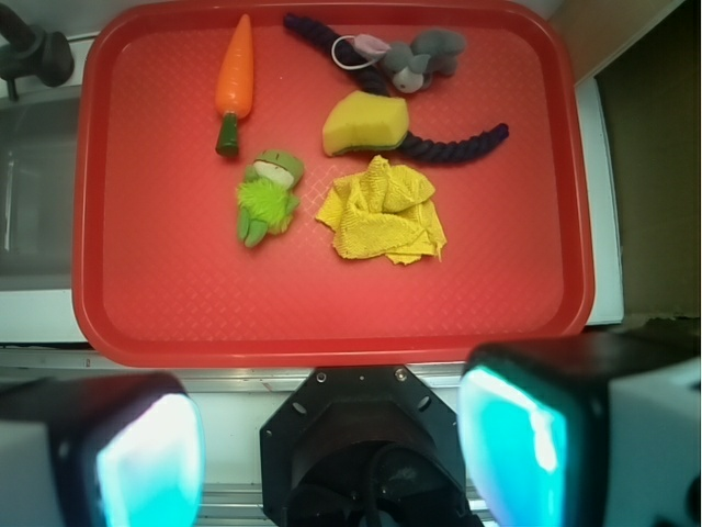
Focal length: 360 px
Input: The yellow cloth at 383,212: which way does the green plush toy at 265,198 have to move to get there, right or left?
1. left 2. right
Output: 2
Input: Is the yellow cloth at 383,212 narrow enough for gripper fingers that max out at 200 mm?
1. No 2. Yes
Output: 2
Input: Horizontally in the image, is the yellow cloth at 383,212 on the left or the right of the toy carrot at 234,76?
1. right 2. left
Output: 1
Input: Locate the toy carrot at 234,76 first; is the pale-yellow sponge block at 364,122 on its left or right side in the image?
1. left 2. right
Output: 2
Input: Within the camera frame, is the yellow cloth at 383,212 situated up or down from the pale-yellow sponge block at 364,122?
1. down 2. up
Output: 1
